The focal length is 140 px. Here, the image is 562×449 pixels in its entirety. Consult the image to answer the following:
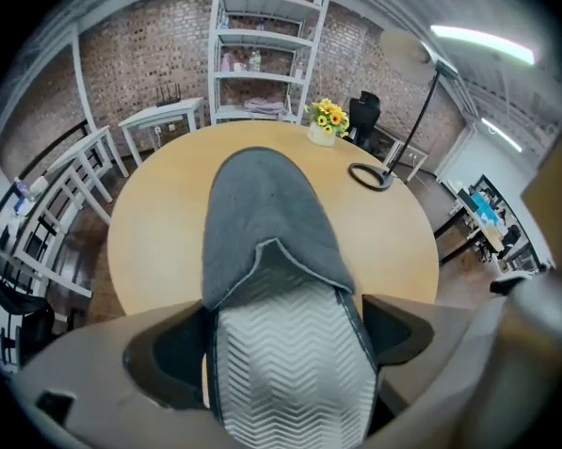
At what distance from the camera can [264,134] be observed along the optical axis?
56.1 centimetres

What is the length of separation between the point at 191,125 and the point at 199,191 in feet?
5.267

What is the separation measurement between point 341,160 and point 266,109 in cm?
156.8

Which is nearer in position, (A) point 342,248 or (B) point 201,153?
(A) point 342,248

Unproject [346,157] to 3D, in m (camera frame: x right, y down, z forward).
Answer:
(0.276, -0.286, 0.539)

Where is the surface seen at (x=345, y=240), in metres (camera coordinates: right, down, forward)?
(0.136, 0.033, 0.280)

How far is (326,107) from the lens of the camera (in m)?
0.469

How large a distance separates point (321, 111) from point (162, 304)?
73.2 cm

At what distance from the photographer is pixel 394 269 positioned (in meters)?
0.253

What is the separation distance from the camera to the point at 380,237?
0.981 feet

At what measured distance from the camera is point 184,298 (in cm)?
17.7

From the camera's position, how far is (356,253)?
264mm

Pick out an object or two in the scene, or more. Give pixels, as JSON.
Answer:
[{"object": "slipper", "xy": [263, 216]}]

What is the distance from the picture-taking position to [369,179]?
0.453 metres

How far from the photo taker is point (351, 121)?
1.948 m

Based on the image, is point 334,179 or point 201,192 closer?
point 201,192

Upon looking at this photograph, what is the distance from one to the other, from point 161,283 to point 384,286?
1.324 ft

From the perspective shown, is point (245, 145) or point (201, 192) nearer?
point (201, 192)
